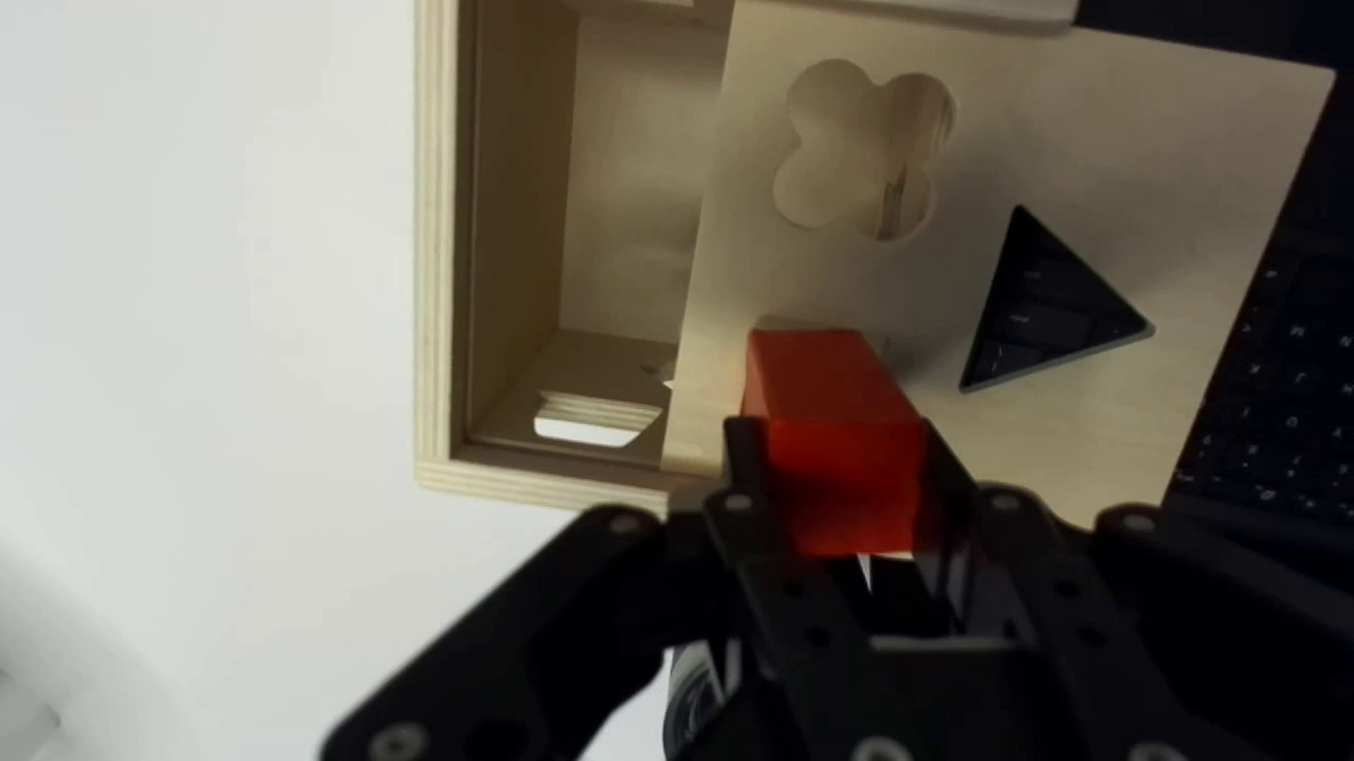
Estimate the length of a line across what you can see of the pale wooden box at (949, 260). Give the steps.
True size ≈ 20.3 cm
Edges: (417, 248), (1253, 267)
Size in the image = √((1253 - 417)² + (267 - 248)²) = 836 px
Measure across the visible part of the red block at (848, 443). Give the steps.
True size ≈ 3.1 cm
Edges: (765, 443), (923, 443)
Size in the image = 923 - 765 = 158 px
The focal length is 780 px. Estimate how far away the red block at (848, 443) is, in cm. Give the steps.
Depth = focal length × true size / size in the image = 780 × 3.1 / 158 = 15.3 cm
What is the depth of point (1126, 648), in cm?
8.6
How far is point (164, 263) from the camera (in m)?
0.340
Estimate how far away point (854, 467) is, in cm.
14.8
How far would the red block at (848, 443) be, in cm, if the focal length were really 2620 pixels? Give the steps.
Depth = focal length × true size / size in the image = 2620 × 3.1 / 158 = 51.4 cm
